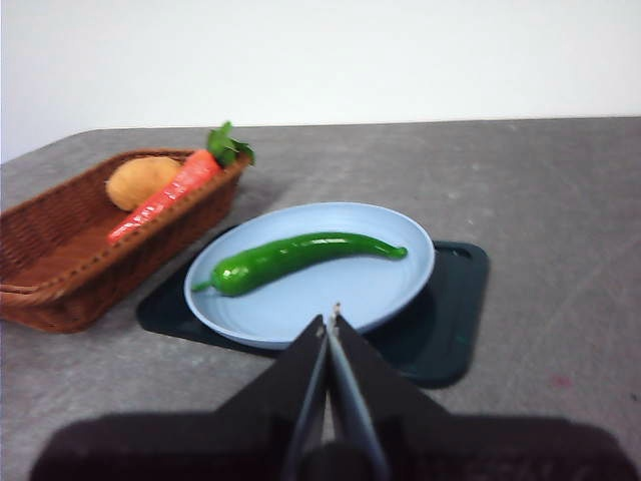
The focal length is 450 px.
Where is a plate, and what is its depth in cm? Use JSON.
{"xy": [373, 288], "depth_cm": 35.5}
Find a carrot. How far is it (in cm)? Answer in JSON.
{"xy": [198, 167], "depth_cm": 48.5}
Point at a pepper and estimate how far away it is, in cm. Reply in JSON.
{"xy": [241, 273], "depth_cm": 36.2}
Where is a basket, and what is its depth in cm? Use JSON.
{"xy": [63, 275], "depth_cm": 32.5}
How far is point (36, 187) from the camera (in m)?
0.69
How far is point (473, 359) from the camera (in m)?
0.29
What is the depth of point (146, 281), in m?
0.42
